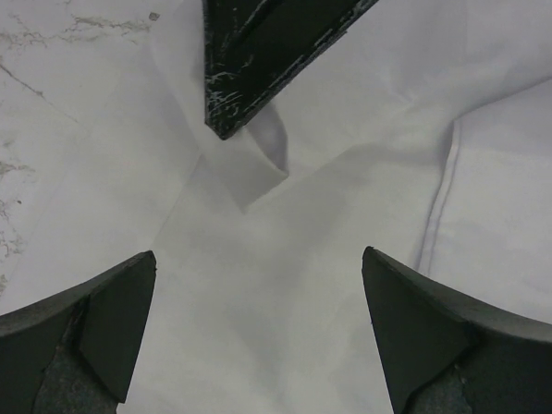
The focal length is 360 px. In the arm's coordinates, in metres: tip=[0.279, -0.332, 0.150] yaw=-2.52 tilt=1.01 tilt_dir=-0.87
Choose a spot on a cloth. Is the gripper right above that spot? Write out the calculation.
Cloth: pixel (487, 248)
Spot straight below the gripper: (280, 259)
Offset right in the picture ~ 0.154 m
Offset up in the picture ~ 0.008 m
Picture right, in the arm's axes = (cos(yaw), sin(yaw)) = (cos(-2.52), sin(-2.52)) = (-0.813, -0.582)
Picture up, in the arm's axes = (-sin(yaw), cos(yaw)) = (0.582, -0.813)
Move = offset right * picture right + offset up * picture up = 0.154 * (-0.813, -0.582) + 0.008 * (0.582, -0.813) = (-0.121, -0.096) m
Target = tip + move = (0.279, -0.332) + (-0.121, -0.096) = (0.158, -0.428) m
Distance to move = sqrt((-0.121)**2 + (-0.096)**2) = 0.154 m
Lined up (within 0.02 m)? 0.154 >= 0.02, so no
